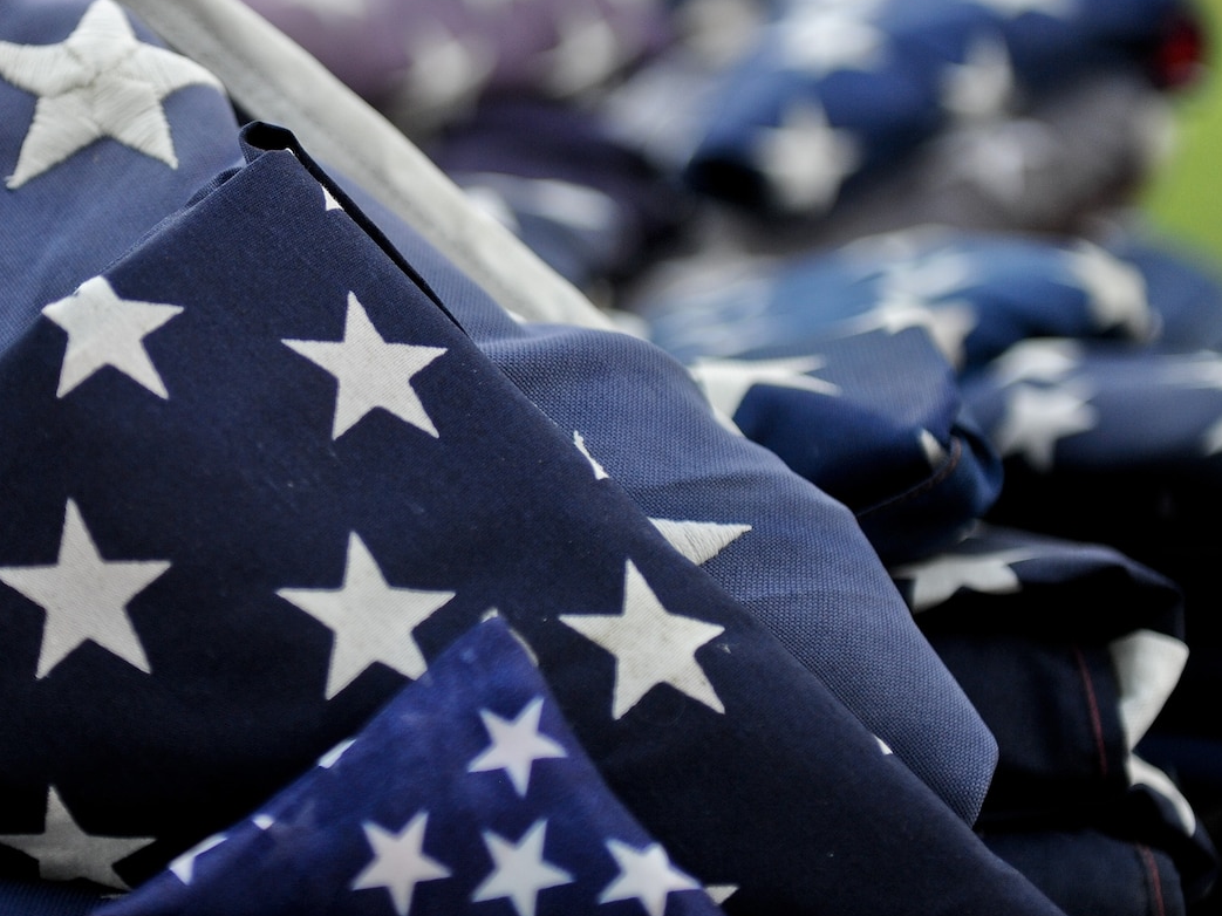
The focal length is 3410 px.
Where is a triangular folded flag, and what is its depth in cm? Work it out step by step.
Pixel: (448, 854)
Endpoints: (101, 910), (705, 891)
Size in pixels = √((705 − 101)² + (910 − 891)²) = 604 px
Real size ≈ 14.5 cm
Distance = focal length × real size ÷ size in pixels = 3410 × 14.5 ÷ 604 = 81.9 cm
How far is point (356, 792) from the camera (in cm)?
82.3
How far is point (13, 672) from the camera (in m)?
0.86
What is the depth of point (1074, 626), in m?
1.04
